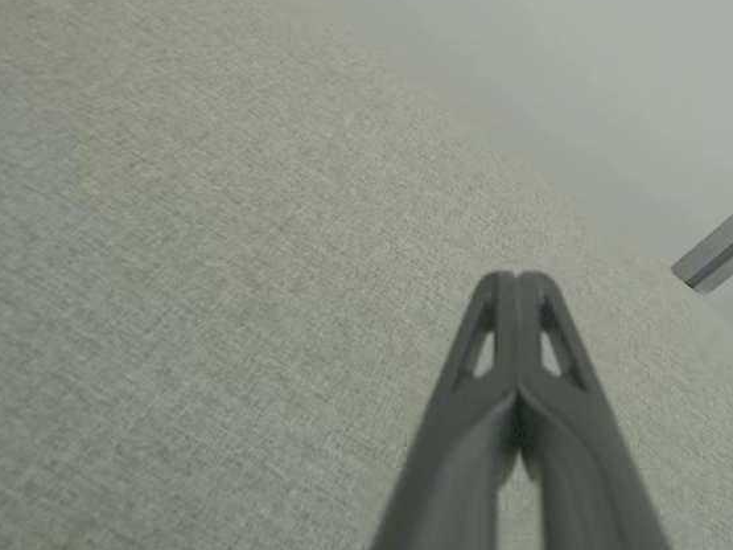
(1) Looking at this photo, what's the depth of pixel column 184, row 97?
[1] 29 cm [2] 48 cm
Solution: 1
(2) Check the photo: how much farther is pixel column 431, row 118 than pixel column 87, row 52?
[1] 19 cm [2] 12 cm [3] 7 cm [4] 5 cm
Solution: 2
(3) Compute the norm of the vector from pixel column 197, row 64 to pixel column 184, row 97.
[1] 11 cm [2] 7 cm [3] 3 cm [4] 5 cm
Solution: 3
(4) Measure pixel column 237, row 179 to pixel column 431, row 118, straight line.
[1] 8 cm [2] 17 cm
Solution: 2
